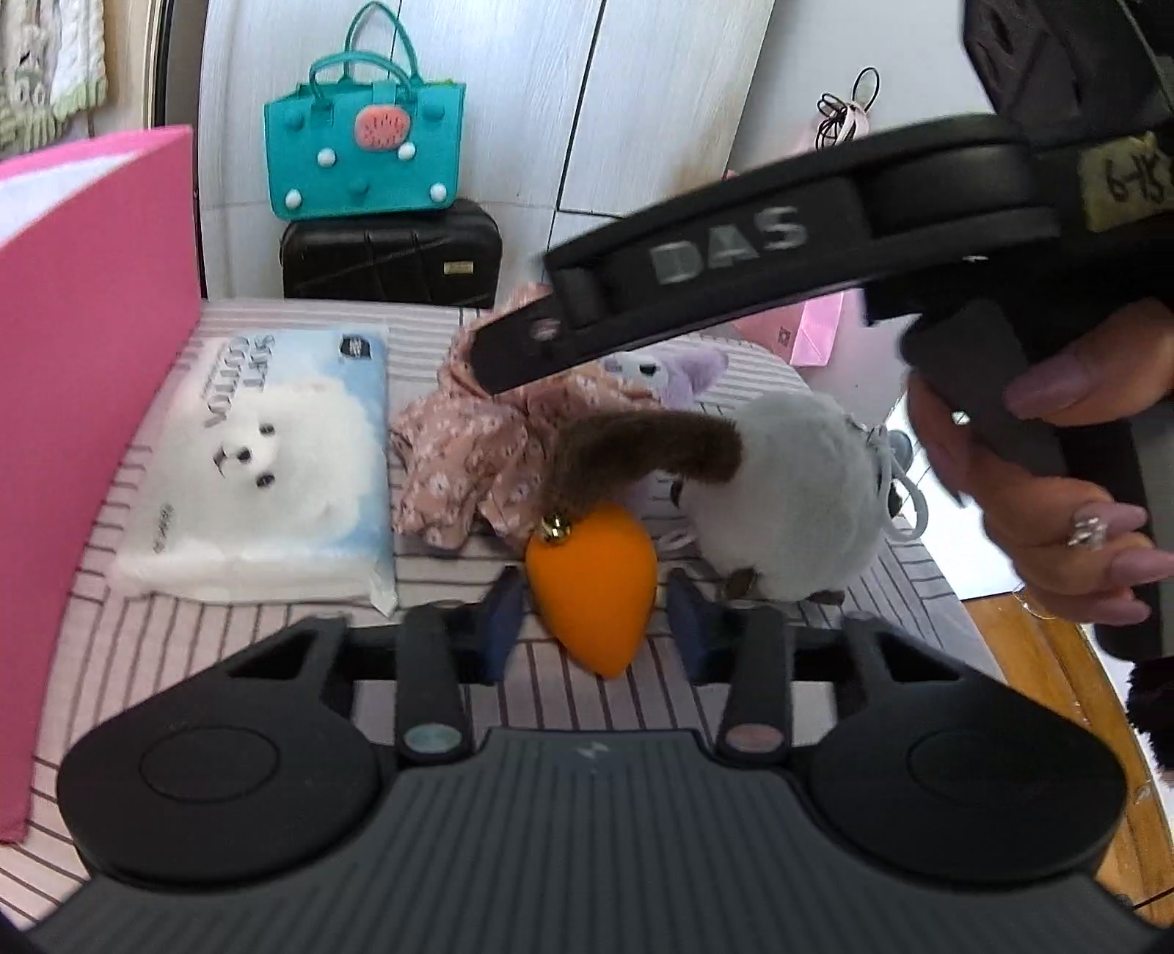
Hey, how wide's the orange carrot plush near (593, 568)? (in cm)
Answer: About 3.6 centimeters, judging by the image.
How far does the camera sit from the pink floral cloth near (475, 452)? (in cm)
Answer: Around 15.8 centimeters.
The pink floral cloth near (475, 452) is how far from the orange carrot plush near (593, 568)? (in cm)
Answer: About 4.8 centimeters apart.
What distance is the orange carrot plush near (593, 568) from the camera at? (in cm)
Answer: 15.0 centimeters or so.
